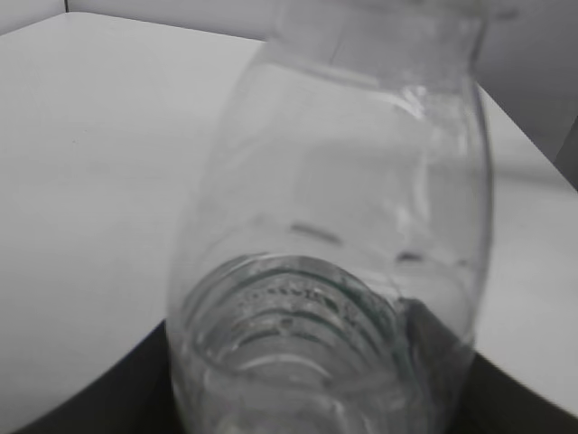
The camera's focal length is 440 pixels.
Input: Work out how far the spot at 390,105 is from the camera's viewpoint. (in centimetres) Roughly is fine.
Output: approx. 46 cm
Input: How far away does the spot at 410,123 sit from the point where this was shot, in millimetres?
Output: approx. 433 mm
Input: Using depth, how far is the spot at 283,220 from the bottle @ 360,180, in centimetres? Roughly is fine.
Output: approx. 9 cm
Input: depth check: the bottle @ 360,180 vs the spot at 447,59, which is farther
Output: the spot at 447,59
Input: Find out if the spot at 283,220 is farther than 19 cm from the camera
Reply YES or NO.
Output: YES
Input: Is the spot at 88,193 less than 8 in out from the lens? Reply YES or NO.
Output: NO
